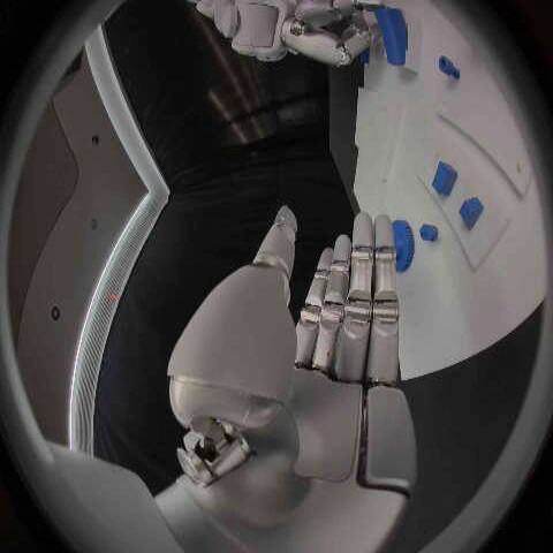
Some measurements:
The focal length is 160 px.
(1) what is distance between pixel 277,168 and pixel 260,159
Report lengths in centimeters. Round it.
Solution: 17 cm
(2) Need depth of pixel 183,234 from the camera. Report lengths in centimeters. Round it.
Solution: 117 cm
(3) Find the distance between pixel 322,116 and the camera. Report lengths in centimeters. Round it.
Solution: 83 cm
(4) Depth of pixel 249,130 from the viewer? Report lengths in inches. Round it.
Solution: 40 in
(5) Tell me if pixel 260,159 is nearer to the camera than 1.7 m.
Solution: yep
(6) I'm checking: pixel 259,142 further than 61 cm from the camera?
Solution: yep
